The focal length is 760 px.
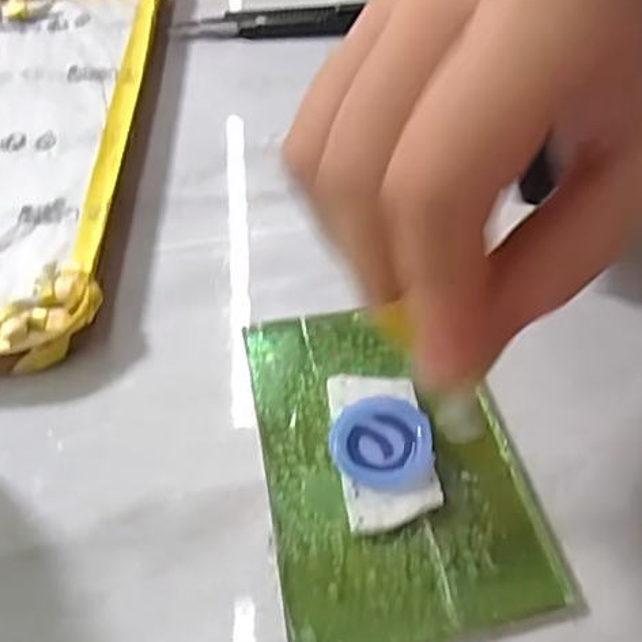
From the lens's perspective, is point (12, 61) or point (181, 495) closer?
point (181, 495)

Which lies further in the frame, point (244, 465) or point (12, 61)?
point (12, 61)

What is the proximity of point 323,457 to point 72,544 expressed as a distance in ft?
0.220

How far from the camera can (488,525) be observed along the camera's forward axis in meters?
0.191

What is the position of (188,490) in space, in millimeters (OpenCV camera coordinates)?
(-35, 46, 207)

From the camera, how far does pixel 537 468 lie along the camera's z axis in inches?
8.05

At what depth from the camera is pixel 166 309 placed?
25.0 cm

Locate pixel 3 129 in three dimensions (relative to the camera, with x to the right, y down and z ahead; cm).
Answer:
(-12.1, -7.3, 30.9)

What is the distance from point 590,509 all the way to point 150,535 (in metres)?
0.116

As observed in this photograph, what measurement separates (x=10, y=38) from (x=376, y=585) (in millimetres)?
292

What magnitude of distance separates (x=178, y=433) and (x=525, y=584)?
0.103 m

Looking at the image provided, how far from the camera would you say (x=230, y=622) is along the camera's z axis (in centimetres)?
18.5

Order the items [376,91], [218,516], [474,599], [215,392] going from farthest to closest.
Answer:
[215,392]
[218,516]
[474,599]
[376,91]

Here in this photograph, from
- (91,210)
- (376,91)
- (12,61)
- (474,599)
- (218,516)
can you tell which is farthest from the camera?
(12,61)

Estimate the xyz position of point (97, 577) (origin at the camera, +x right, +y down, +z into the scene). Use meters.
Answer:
(-0.055, 0.064, 0.194)

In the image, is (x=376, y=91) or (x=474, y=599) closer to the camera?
(x=376, y=91)

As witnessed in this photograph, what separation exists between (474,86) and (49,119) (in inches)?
9.21

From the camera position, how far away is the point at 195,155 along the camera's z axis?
30.1 cm

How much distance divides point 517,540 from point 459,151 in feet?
0.363

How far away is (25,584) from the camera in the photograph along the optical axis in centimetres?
19.3

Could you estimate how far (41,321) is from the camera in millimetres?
239

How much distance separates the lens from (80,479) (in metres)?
0.213

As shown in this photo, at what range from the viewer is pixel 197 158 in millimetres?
300
